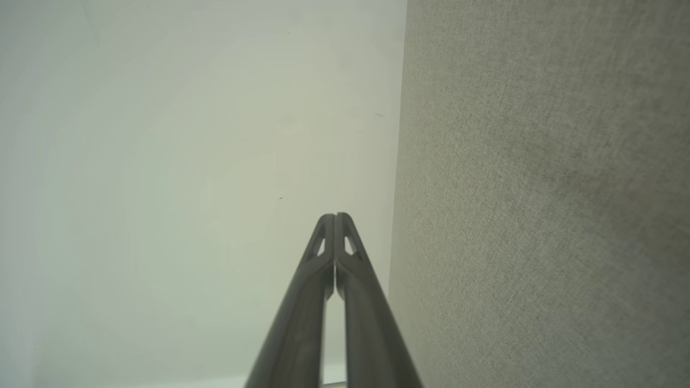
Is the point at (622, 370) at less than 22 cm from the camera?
yes
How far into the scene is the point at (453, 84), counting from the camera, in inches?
9
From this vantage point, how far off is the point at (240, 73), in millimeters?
389
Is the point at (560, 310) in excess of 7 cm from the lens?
yes
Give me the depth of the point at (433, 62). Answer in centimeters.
26
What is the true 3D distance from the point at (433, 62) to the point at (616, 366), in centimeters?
26
